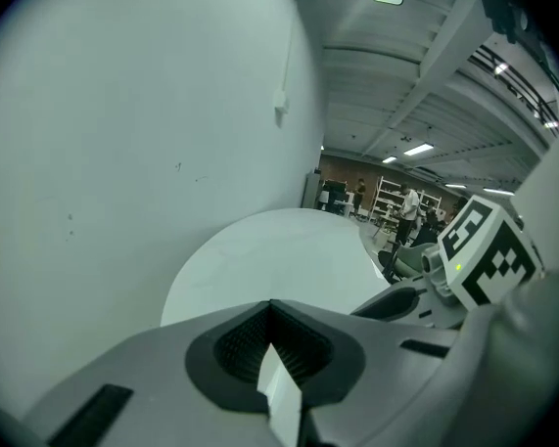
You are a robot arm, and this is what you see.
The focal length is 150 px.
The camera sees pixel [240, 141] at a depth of 0.477 metres.
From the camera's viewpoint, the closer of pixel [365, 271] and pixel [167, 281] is pixel [167, 281].
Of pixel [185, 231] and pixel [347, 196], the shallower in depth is pixel [185, 231].
